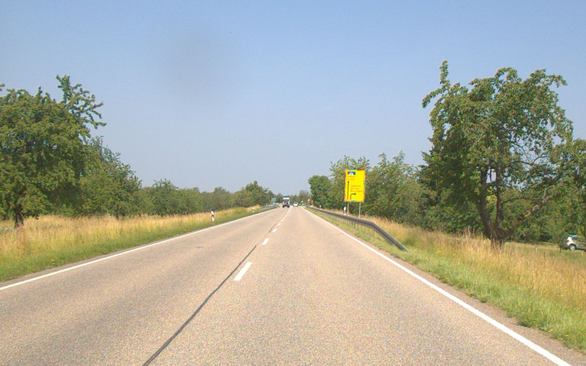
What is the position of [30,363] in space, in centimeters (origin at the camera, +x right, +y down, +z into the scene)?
(-246, 162, 665)

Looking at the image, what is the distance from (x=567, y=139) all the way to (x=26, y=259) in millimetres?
18352

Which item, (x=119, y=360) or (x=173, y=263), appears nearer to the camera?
(x=119, y=360)

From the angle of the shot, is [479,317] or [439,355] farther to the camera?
[479,317]

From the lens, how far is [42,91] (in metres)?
54.1

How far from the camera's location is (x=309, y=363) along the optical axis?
6.73 meters

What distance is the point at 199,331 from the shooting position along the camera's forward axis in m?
8.25

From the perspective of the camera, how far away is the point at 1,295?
11141mm

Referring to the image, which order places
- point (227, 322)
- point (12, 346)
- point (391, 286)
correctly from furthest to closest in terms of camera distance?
point (391, 286), point (227, 322), point (12, 346)

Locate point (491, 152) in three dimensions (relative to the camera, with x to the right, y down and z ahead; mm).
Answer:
(7224, -1041, 25397)

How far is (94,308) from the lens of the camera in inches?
395

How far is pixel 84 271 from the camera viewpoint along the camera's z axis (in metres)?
15.1

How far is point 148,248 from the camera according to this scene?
2245 cm

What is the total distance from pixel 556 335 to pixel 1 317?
6.99 meters

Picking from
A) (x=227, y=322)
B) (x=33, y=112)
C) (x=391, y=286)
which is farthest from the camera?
(x=33, y=112)

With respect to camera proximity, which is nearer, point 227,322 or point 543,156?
point 227,322

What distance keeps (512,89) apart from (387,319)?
1761cm

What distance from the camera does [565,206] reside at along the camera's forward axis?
27.0 metres

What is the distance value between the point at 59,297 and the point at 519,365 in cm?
731

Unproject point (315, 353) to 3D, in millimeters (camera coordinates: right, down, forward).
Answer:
(230, 1674, 7200)

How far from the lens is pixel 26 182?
51.0 metres

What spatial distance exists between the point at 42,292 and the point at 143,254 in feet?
28.0

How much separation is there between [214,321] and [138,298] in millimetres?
2491
